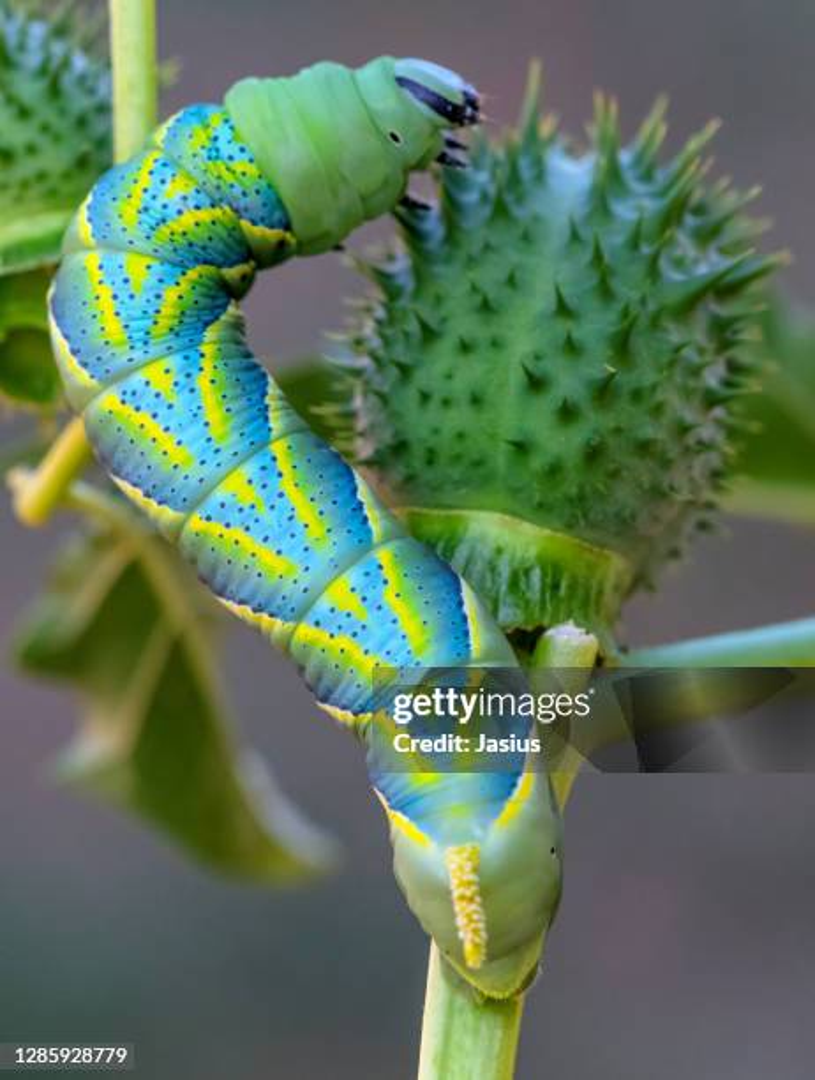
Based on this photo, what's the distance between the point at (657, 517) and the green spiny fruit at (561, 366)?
about 15 mm

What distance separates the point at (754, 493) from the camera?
about 274 mm

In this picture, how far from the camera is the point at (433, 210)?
about 216 mm

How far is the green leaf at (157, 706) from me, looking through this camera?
about 296 mm

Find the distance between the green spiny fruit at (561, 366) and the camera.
about 206 mm

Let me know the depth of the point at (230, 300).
about 213 mm

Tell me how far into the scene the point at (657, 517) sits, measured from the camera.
about 211 mm

